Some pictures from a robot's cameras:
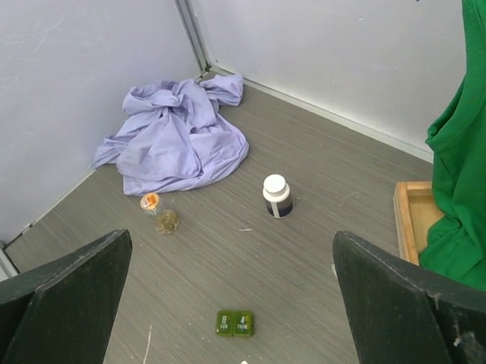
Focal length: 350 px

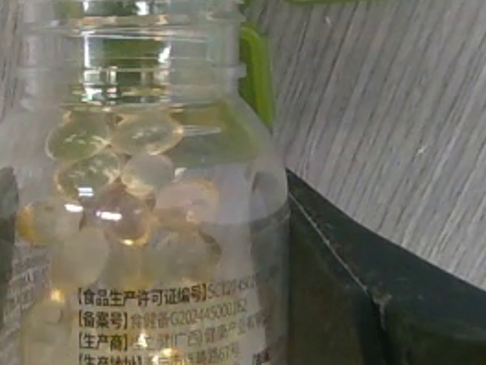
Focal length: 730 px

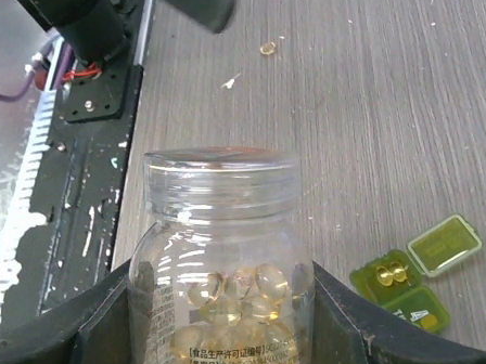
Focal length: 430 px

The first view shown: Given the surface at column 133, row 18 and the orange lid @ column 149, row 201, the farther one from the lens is the surface at column 133, row 18.
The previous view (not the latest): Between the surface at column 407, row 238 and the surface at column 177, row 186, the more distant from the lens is the surface at column 407, row 238.
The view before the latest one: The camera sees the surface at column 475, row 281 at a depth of 0.22 m.
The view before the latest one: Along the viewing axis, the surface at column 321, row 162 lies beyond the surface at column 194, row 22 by 0.08 m.
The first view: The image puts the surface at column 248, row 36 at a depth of 0.86 m.
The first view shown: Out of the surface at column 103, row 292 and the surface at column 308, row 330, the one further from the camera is the surface at column 308, row 330.
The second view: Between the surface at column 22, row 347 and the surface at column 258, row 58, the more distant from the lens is the surface at column 258, row 58.
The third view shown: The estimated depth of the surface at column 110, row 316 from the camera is 0.10 m.
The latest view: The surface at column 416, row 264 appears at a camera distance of 0.28 m.
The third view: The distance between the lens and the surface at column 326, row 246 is 0.32 m.
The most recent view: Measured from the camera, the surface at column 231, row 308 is 0.09 m away.
